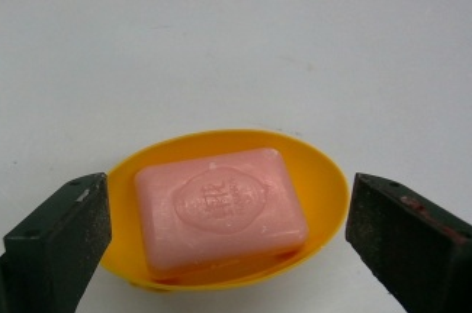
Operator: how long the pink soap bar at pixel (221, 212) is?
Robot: 0.074 m
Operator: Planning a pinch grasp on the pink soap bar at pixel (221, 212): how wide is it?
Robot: 0.051 m
